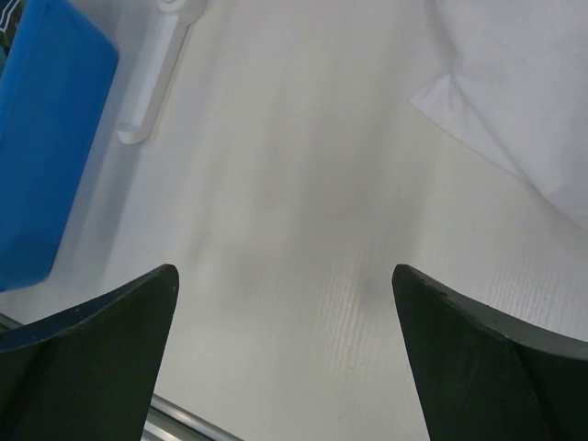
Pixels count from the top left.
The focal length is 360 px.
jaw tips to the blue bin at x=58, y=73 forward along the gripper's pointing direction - 0.301 metres.
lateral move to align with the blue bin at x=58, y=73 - Left 0.257 metres.
